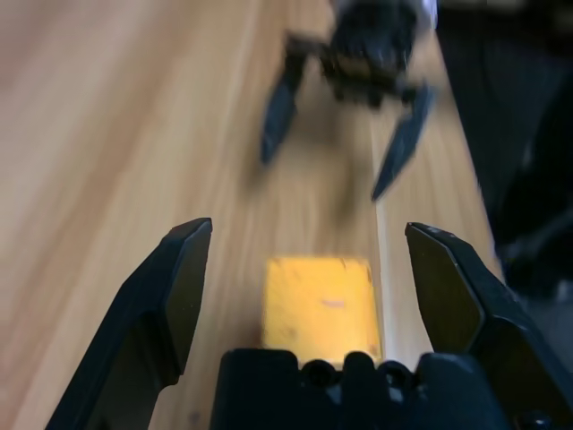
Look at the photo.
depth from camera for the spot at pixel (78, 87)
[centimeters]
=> 35.5
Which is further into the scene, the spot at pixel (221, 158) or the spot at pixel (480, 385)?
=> spot at pixel (221, 158)
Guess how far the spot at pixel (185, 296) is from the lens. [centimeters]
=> 9.2
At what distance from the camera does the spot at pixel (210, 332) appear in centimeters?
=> 22.5
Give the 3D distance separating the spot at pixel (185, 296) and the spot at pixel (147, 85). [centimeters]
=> 33.3
